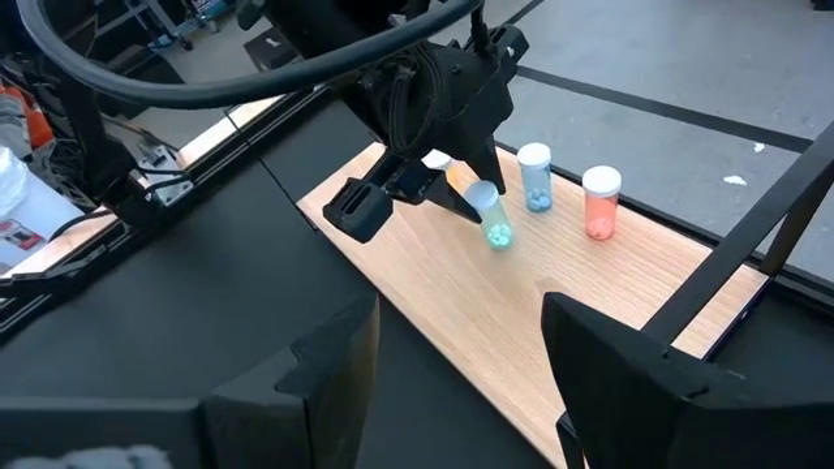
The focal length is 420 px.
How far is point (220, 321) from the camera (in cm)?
47.9
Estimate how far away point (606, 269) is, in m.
0.332
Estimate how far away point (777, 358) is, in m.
0.297
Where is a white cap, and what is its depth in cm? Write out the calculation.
Location: (601, 177)
Edges: (583, 181), (620, 181)
Size in pixels = 620 - 583 = 37 px
True size: about 2.6 cm
Depth = focal length * true size / size in pixels = 420 * 2.6 / 37 = 29.5 cm
